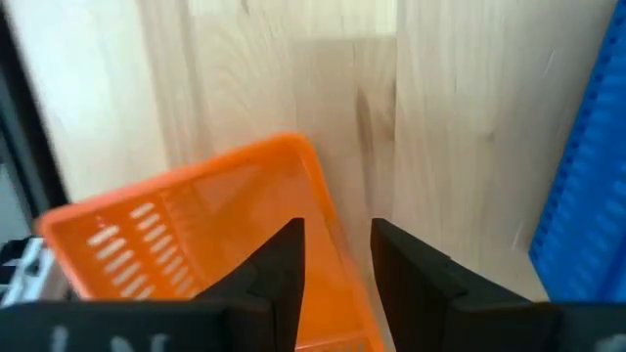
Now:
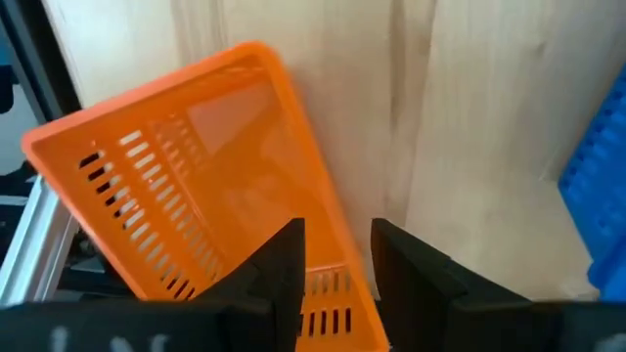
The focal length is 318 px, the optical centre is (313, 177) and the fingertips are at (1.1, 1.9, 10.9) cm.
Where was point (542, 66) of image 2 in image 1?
[496, 150]
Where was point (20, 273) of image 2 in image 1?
out of view
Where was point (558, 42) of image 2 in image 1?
[506, 130]
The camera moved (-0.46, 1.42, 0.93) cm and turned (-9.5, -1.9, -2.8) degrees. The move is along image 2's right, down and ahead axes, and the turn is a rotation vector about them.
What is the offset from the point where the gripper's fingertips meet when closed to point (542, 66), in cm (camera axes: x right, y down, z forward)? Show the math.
Same point in image 1: (496, 150)
Lens distortion: small
Corrected for the turn = (496, 150) rotated by (9.5, 1.9, 2.8) degrees = (518, 104)
Shift in y = 104 − 66 = 38 px
Pixels from centre = 104 − 177 = -73 px
Depth = (focal length × move down − pixels from centre × move ahead) ÷ shift = (318 × 1.42 − (-73) × 0.93) ÷ 38 = (451.56 − (-67.89)) ÷ 38 = 519.45 ÷ 38 = 13.7 cm
Right of the camera = (x − centre x) × depth ÷ focal length = (542 − 313) × 13.7 ÷ 318 = 9.9 cm
Down from the camera = (y − centre y) × depth ÷ focal length = (66 − 177) × 13.7 ÷ 318 = -4.8 cm
Offset = (right, down, depth) − fingertips = (9.9, -4.8, 13.7) − (1.1, 1.9, 10.9) = (8.8, -6.7, 2.8) cm
Would the fingertips close on that exact spot? no
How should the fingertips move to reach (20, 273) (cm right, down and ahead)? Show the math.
Same point in image 1: out of view, so can't triangulate
Estimated depth ≈ 17.0 cm
Right of the camera ≈ -15.9 cm
Down from the camera ≈ 5.2 cm
Offset = (right, down, depth) − fingertips = (-15.9, 5.2, 17.0) − (1.1, 1.9, 10.9) = (-17.0, 3.3, 6.1) cm
Would the fingertips close on that exact spot? no
